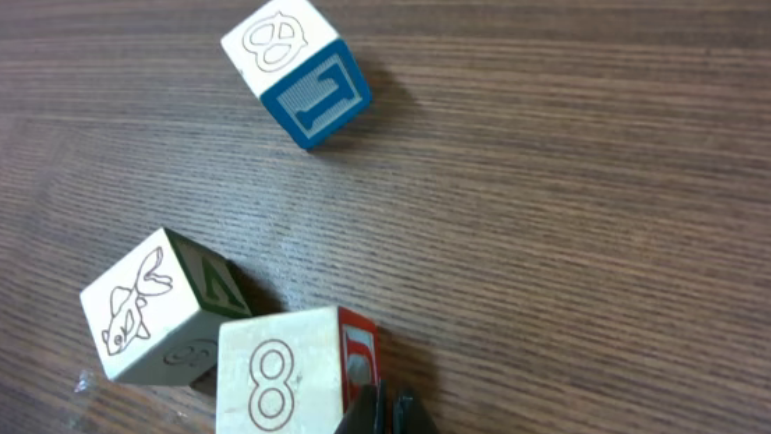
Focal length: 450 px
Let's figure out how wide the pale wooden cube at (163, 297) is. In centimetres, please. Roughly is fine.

4 centimetres

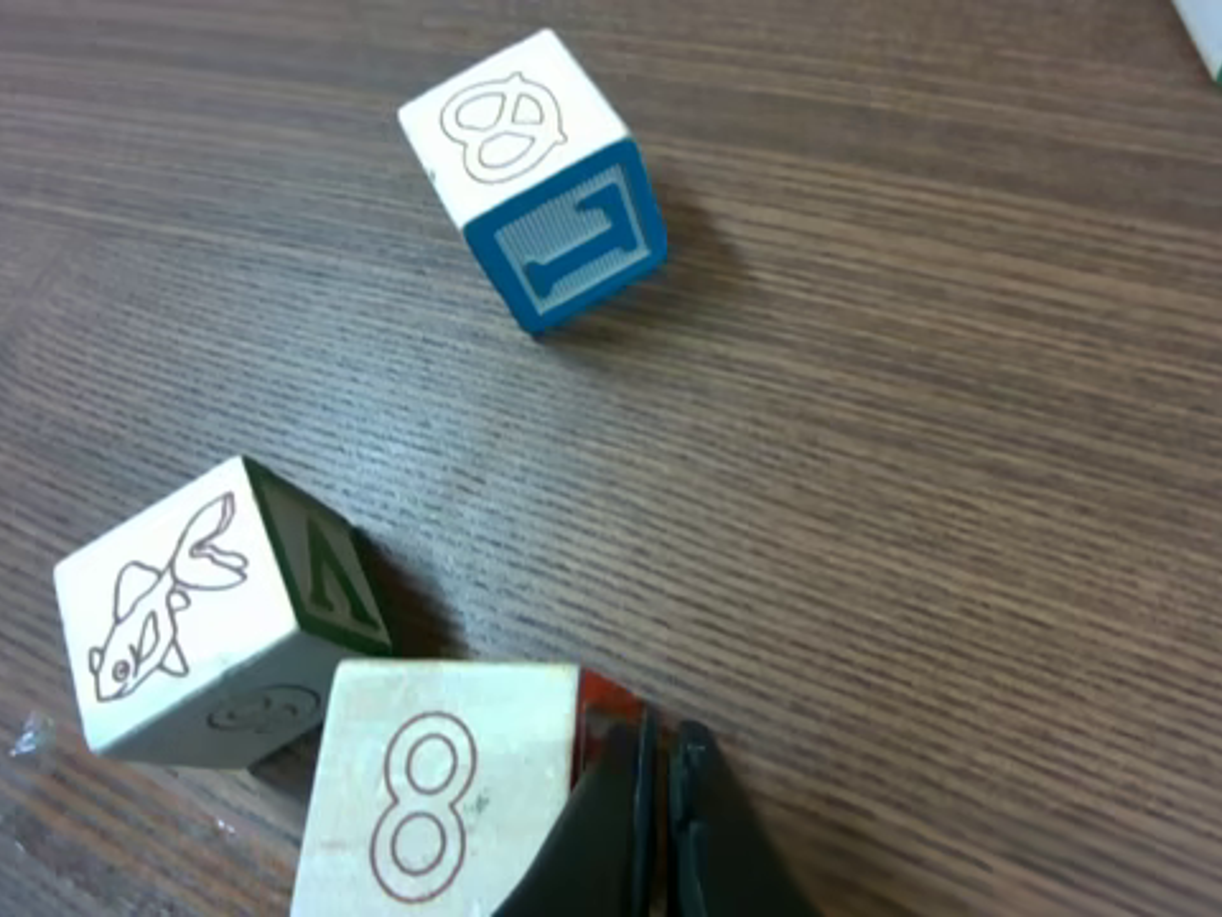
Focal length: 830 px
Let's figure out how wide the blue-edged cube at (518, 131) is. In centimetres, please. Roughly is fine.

3 centimetres

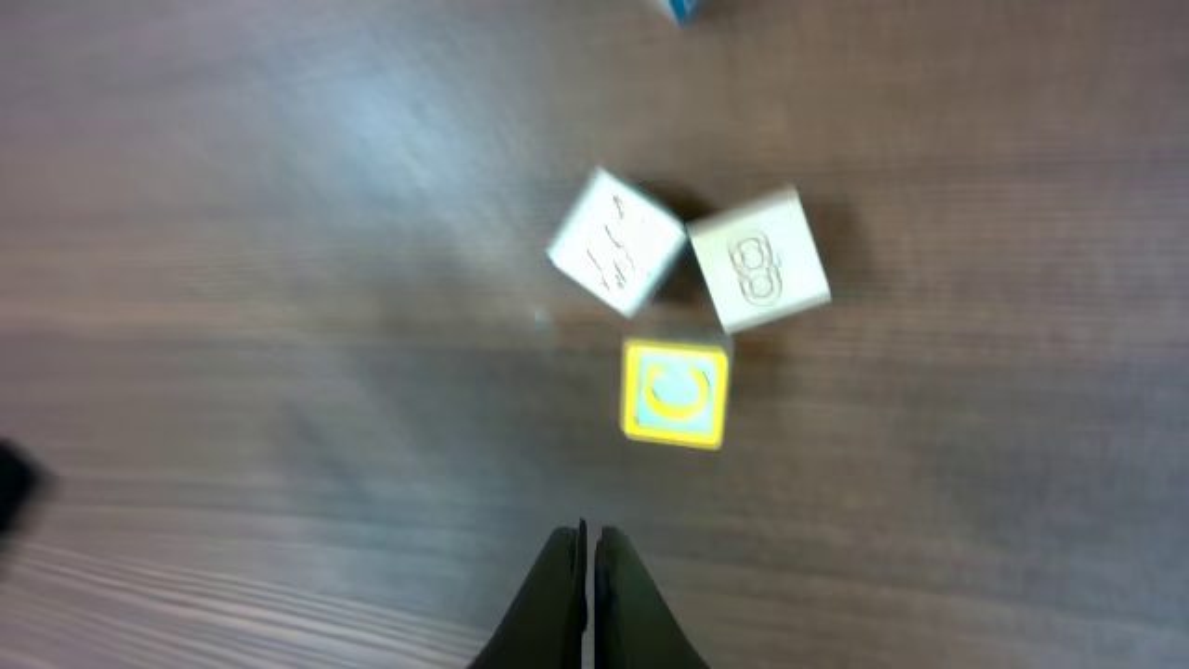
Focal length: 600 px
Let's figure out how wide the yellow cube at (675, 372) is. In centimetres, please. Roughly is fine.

3 centimetres

